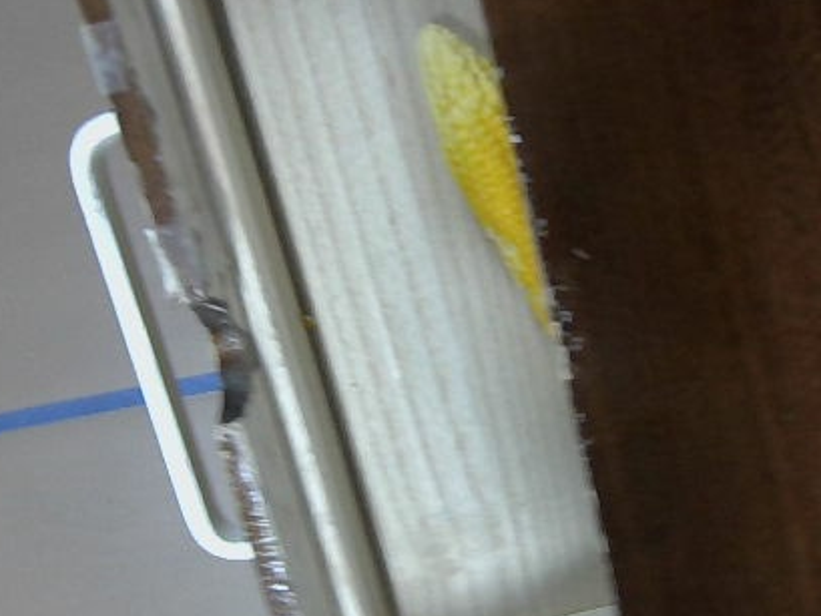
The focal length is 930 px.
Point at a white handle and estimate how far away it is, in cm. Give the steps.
Location: (97, 135)
Endpoints: (85, 123), (222, 556)
Size in the image = √((222 − 85)² + (556 − 123)²) = 454 px
Physical size ≈ 16.7 cm
Depth = focal length × physical size / size in the image = 930 × 16.7 / 454 = 34.2 cm
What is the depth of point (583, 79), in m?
0.26
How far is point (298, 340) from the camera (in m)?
0.34
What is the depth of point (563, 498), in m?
0.38
